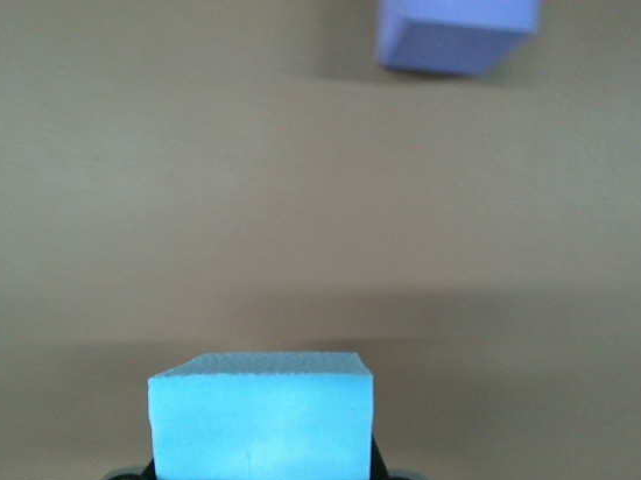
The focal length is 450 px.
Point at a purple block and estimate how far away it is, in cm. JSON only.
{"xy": [456, 30], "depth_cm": 21.0}
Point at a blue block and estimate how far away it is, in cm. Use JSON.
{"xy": [263, 425], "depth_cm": 11.0}
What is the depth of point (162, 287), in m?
0.269
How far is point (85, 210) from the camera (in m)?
0.262
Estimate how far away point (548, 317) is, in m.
0.282
